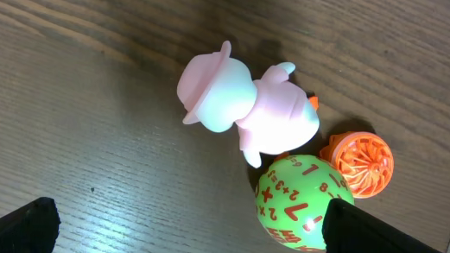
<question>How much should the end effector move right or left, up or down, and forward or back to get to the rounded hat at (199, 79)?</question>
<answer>Right by 0.4 inches, then up by 0.5 inches, then forward by 4.1 inches</answer>
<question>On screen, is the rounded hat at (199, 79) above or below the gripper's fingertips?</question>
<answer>Above</answer>
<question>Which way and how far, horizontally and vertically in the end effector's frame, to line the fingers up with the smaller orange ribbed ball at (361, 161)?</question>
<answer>Right by 5.4 inches, then down by 2.2 inches</answer>
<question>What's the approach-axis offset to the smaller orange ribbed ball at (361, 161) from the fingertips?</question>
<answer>4.2 inches</answer>
